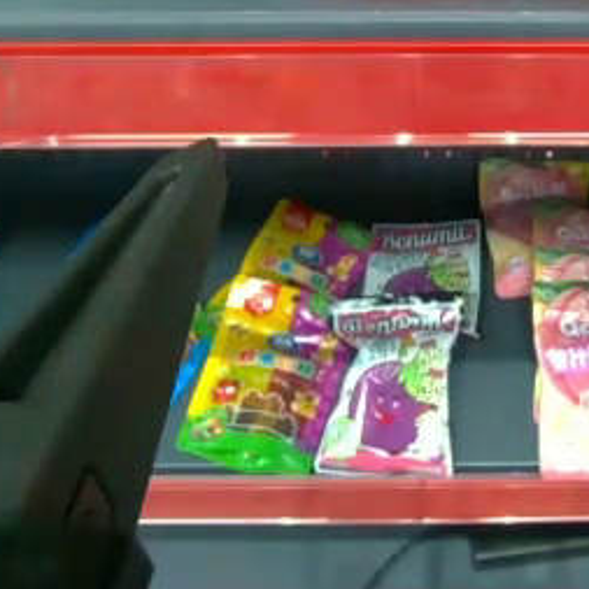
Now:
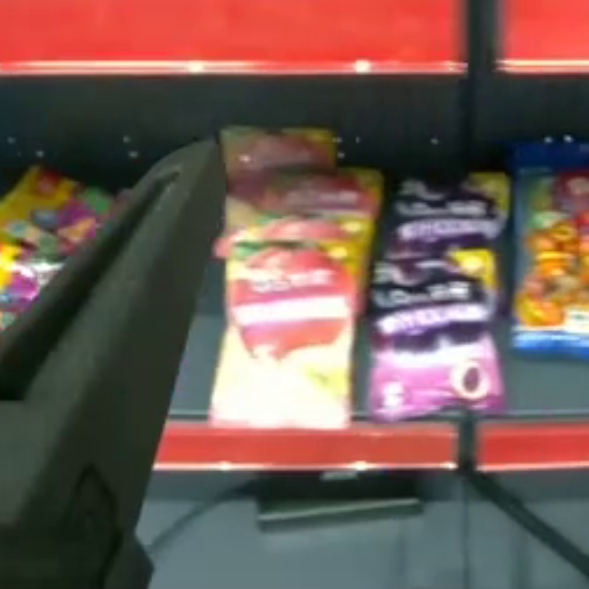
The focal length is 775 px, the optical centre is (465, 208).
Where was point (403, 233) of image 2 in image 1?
out of view
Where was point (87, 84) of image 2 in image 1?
hidden
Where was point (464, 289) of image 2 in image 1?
out of view
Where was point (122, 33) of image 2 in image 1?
out of view
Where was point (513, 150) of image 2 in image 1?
out of view
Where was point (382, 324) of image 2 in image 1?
out of view
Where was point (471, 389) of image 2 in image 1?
out of view
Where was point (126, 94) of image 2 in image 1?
hidden
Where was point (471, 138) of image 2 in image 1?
out of view
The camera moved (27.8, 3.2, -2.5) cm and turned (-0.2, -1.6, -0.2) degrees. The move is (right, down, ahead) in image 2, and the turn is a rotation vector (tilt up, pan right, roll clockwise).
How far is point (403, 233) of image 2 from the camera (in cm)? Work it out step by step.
In image 1: out of view, so can't triangulate
Estimated depth: about 72.5 cm
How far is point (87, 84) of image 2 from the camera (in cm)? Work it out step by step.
In image 1: hidden, so can't triangulate
Estimated depth: about 73.4 cm
